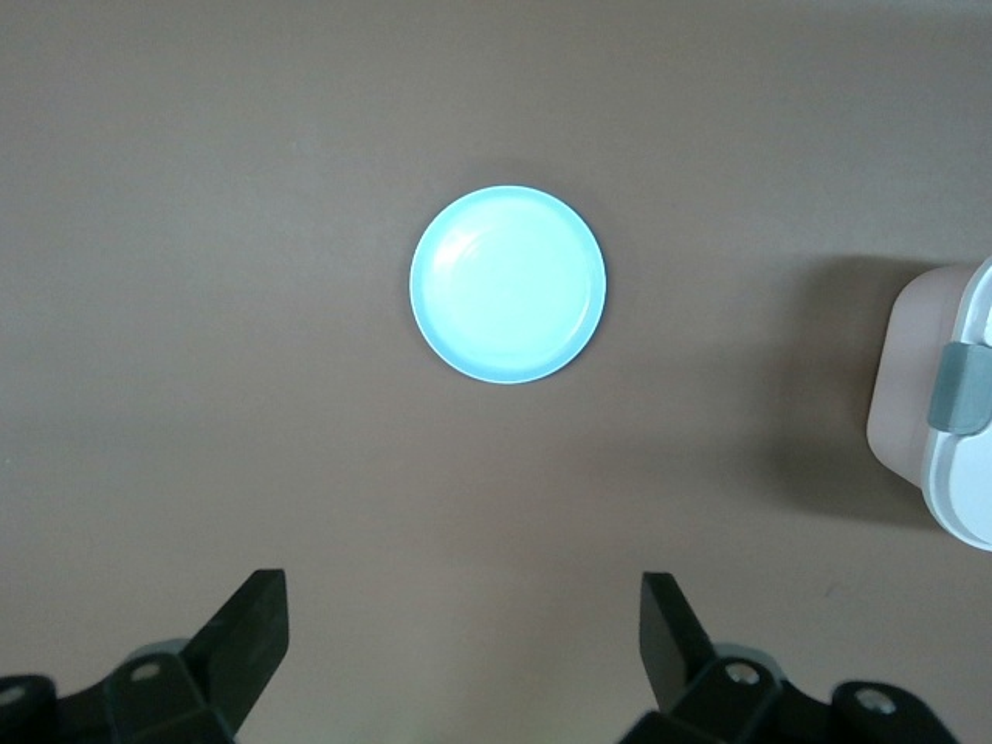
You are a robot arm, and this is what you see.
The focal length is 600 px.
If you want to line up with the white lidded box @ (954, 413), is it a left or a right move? Right.
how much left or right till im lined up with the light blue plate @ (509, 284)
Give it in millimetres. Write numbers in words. Right seventeen millimetres.
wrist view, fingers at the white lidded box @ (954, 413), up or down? Up.
